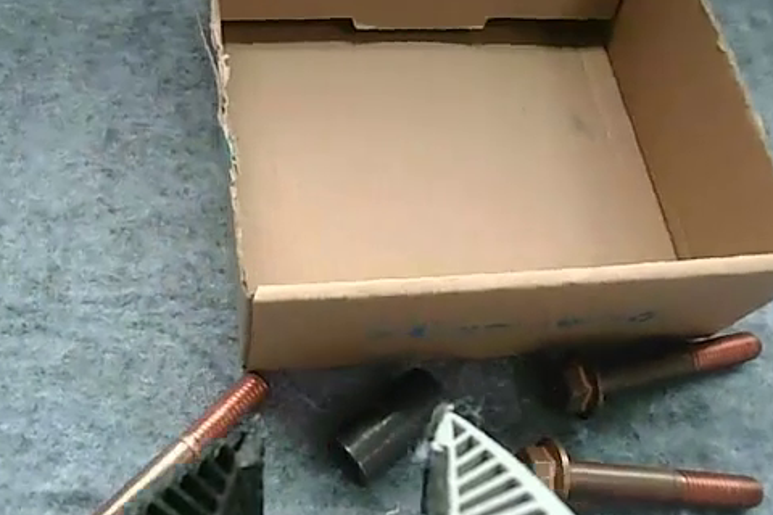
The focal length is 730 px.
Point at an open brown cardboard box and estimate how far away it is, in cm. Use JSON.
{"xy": [498, 309], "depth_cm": 19.1}
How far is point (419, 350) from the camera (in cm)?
21.4
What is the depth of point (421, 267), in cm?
23.5
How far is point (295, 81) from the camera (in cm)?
25.8
